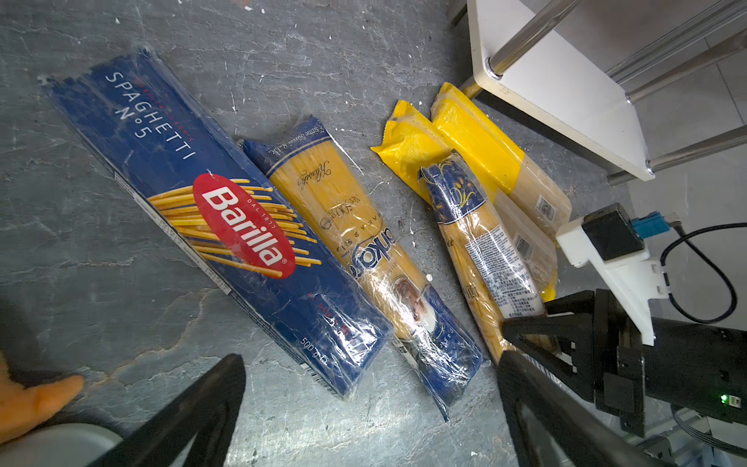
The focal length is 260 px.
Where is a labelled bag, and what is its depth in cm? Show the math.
Position in the image: (302, 162)
Opposite edges: (284, 138), (468, 383)
Size in pixels = sqrt((468 - 284)^2 + (383 - 138)^2) = 306 px
Real size ≈ 25.4 cm
Depth = focal length * real size / size in pixels = 260 * 25.4 / 306 = 21.6 cm
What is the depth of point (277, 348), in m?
0.204
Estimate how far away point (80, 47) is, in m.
0.192
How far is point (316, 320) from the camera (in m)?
0.179
